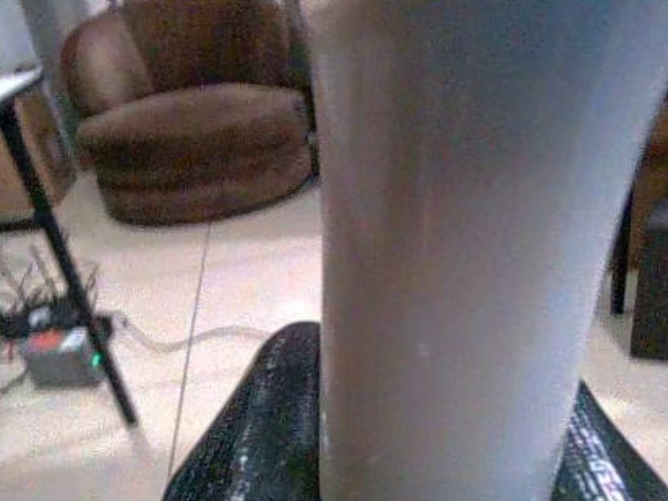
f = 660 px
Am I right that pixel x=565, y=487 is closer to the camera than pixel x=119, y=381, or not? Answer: Yes
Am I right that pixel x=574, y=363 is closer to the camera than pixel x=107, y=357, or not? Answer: Yes
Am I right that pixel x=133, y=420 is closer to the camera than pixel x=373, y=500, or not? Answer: No
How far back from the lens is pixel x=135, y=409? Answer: Approximately 123.7 cm.
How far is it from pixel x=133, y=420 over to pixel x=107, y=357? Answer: 15.1 cm
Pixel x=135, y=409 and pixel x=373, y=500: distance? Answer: Around 126.9 cm, point to point.
